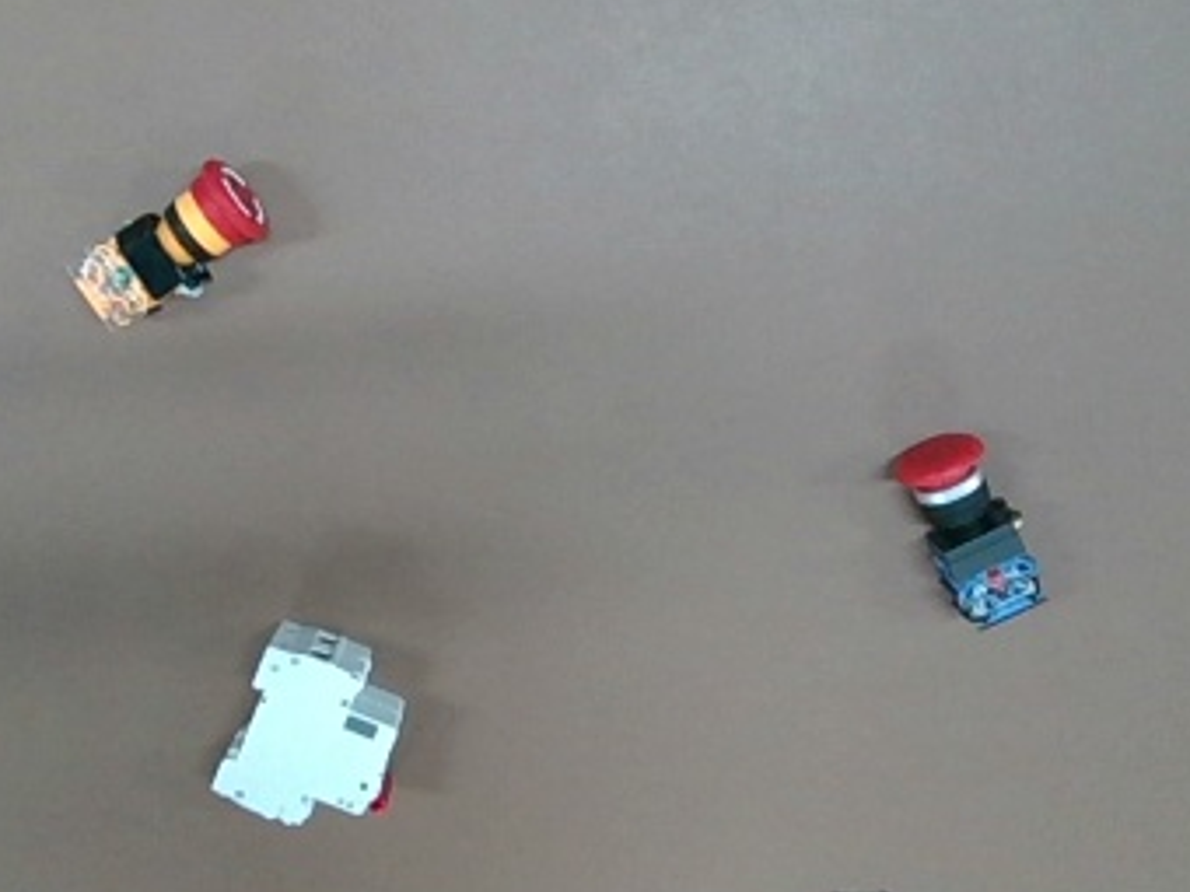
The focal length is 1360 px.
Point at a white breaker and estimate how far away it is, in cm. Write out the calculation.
Pixel: (320, 739)
Endpoints: (285, 825), (357, 642)
Span in pixels = sqrt((357 - 285)**2 + (825 - 642)**2) = 197 px
Real span ~ 8.4 cm
Depth = focal length * real span / span in pixels = 1360 * 8.4 / 197 = 58.0 cm
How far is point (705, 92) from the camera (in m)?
0.561
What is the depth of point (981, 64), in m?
0.555
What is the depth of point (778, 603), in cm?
60.2
